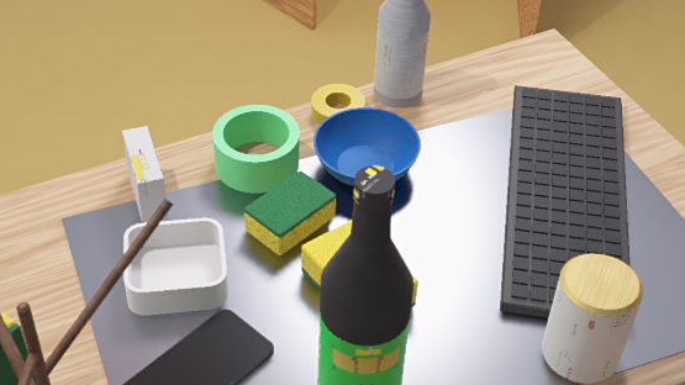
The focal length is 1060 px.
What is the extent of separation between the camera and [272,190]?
1.15 metres

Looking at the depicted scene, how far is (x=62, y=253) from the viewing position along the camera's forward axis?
112.4 centimetres

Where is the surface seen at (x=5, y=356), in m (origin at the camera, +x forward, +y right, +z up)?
(0.788, -0.254, -0.123)

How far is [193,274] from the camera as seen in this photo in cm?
110.3

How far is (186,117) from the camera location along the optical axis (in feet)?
8.16

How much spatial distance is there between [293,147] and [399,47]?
0.18m

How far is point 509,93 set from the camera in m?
1.34

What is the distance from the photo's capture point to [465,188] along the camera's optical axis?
1214 millimetres

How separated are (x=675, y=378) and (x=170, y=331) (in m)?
0.49

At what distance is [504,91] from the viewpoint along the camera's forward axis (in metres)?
1.34

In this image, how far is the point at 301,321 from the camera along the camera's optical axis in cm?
106.8

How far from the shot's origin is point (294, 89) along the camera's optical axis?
257.6cm

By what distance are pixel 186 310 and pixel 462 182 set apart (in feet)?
1.17

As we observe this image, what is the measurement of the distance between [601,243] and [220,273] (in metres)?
0.40

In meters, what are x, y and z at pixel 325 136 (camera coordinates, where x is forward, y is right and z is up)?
(1.232, -0.020, 0.065)

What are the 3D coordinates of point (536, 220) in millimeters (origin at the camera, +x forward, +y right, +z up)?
(1161, 210, -30)
